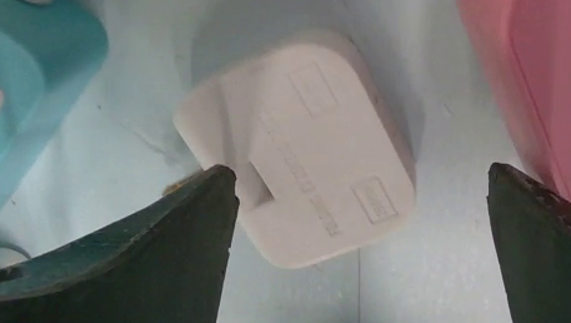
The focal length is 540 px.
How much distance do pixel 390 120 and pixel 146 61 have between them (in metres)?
0.07

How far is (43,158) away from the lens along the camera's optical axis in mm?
189

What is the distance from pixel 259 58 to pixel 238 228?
2.70 inches

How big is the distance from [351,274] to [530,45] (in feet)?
0.38

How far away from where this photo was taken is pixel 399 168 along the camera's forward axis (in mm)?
149

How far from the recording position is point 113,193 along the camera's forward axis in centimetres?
19.1

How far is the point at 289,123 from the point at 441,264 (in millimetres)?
77

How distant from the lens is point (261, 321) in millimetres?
208

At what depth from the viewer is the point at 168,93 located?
0.556ft

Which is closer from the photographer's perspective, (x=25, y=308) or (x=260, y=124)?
(x=25, y=308)

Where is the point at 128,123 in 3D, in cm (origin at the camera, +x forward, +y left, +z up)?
(17.7, 4.9, 1.2)

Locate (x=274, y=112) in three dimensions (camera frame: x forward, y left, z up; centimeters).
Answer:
(14.8, 0.3, 1.4)

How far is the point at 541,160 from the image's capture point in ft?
0.37

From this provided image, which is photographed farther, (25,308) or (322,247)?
(322,247)

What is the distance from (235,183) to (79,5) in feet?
0.22

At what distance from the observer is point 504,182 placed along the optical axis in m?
0.13

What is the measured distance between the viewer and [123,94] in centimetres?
17.2

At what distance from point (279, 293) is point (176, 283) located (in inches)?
3.78

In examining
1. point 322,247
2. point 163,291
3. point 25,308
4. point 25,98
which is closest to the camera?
point 25,308

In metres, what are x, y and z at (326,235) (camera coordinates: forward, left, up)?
(0.165, -0.013, -0.022)

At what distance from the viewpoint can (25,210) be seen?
7.94 inches

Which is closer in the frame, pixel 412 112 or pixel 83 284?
pixel 83 284

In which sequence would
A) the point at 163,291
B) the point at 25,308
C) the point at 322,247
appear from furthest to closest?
1. the point at 322,247
2. the point at 163,291
3. the point at 25,308
